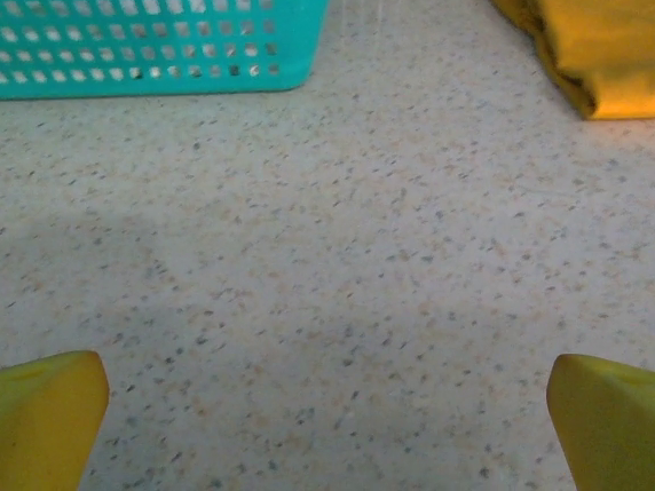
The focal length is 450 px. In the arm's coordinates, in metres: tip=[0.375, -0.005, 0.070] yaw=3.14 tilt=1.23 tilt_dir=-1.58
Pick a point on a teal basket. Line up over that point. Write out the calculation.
Teal basket: pixel (57, 18)
Spot straight below the gripper: (322, 458)
Error right in the image ≈ -0.127 m
Error up in the image ≈ 0.171 m
Image right, in the arm's axes = (cos(yaw), sin(yaw)) = (cos(3.14), sin(3.14)) = (-1.000, 0.002)
Image up, in the arm's axes = (-sin(yaw), cos(yaw)) = (-0.002, -1.000)
Move = error right · image right + error up · image up = -0.127 · (-1.000, 0.002) + 0.171 · (-0.002, -1.000) = (0.127, -0.171) m
Target = tip + move = (0.375, -0.005) + (0.127, -0.171) = (0.502, -0.176) m
Length of the move = √(0.127² + (-0.171)²) = 0.213 m
Lined up to begin with (within 0.02 m)? 0.213 ≥ 0.02, so no
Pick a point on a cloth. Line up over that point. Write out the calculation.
Cloth: pixel (599, 5)
Spot straight below the gripper: (322, 458)
Error right in the image ≈ 0.174 m
Error up in the image ≈ 0.252 m
Image right, in the arm's axes = (cos(yaw), sin(yaw)) = (cos(3.14), sin(3.14)) = (-1.000, 0.002)
Image up, in the arm's axes = (-sin(yaw), cos(yaw)) = (-0.002, -1.000)
Move = error right · image right + error up · image up = 0.174 · (-1.000, 0.002) + 0.252 · (-0.002, -1.000) = (-0.175, -0.252) m
Target = tip + move = (0.375, -0.005) + (-0.175, -0.252) = (0.200, -0.257) m
Length of the move = √((-0.175)² + (-0.252)²) = 0.307 m
Lined up to begin with (within 0.02 m)? 0.307 ≥ 0.02, so no
